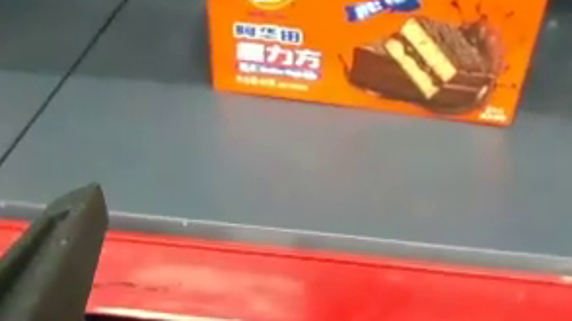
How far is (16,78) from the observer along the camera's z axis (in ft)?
1.303

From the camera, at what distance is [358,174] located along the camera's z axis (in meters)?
0.319

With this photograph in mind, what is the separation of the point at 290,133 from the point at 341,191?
55mm

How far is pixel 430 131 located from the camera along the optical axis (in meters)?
0.353

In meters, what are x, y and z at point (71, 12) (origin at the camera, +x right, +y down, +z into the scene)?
(-0.153, -0.104, 0.475)

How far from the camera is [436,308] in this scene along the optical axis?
0.898ft

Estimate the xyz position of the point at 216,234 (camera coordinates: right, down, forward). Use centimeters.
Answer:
(-3.1, 3.4, 28.8)

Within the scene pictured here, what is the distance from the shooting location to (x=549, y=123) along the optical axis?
0.363m

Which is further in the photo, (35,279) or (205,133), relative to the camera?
(205,133)

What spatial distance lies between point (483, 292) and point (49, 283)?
217 mm

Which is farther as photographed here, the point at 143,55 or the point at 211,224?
the point at 143,55

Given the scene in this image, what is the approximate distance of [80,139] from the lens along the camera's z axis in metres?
0.344

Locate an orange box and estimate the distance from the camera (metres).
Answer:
[380, 4], 0.332 metres

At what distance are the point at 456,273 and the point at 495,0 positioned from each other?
13.8cm

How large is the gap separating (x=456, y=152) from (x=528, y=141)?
0.145 ft

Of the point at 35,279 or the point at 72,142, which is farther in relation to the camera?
the point at 72,142

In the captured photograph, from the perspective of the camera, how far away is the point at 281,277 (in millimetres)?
279

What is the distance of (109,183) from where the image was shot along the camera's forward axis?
0.312 meters
